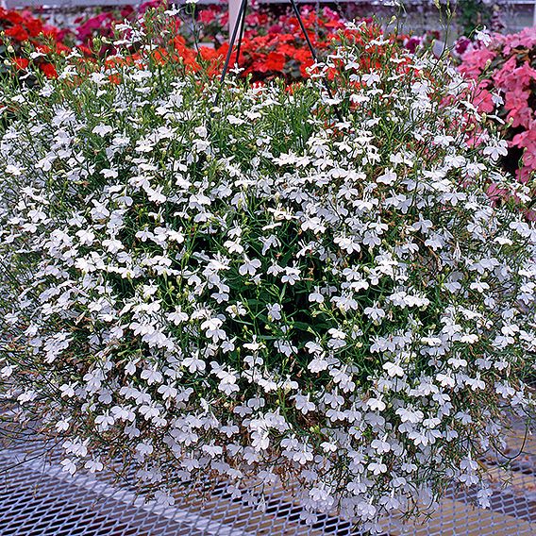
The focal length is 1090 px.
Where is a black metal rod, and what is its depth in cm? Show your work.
Position in the image: (240, 37)
Endpoints: (237, 64), (244, 9)
Span in pixels = sqrt((244 - 237)^2 + (64 - 9)^2) = 55 px
True span: about 6.5 cm
Depth = focal length * true span / span in pixels = 1090 * 6.5 / 55 = 128.8 cm
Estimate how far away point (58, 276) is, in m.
1.122
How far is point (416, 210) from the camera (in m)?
1.142
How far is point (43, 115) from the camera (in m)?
1.224
